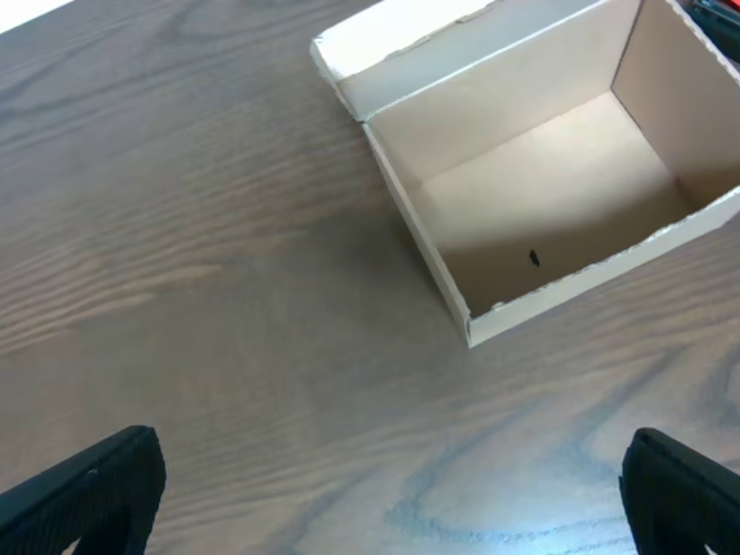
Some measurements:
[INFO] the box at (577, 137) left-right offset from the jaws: 14.4 centimetres right
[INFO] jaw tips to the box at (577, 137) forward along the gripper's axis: 31.5 centimetres
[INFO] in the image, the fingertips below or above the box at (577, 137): below
